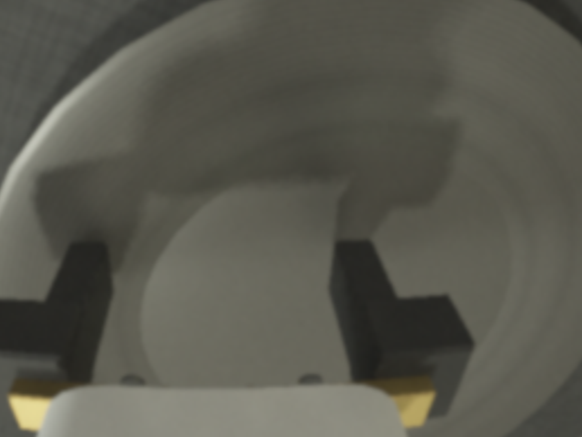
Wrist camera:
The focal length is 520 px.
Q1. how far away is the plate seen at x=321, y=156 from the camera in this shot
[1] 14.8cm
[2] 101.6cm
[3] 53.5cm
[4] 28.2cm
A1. [1] 14.8cm

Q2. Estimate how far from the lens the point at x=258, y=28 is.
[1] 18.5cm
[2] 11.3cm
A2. [2] 11.3cm

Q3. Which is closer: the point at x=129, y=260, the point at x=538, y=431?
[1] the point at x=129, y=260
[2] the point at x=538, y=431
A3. [1] the point at x=129, y=260

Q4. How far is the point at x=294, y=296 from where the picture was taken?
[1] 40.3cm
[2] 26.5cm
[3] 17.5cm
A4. [3] 17.5cm

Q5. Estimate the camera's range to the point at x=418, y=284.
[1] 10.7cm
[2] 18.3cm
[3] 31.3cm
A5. [2] 18.3cm

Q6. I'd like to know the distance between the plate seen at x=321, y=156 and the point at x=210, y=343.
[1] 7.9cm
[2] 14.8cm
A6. [1] 7.9cm

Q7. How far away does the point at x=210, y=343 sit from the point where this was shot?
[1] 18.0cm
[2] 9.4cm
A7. [1] 18.0cm

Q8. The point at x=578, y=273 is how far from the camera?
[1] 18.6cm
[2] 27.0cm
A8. [1] 18.6cm

